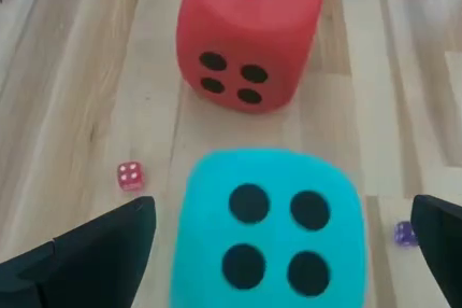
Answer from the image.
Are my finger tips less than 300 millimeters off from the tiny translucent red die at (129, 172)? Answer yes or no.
yes
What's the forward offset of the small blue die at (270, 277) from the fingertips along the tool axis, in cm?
1.2
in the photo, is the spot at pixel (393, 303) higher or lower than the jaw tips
lower
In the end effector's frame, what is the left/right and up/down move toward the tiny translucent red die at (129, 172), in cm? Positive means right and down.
-8.9, 3.1
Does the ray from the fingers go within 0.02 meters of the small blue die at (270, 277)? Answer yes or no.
no
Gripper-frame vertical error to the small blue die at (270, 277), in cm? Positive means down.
3.6
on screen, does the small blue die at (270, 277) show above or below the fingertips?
below
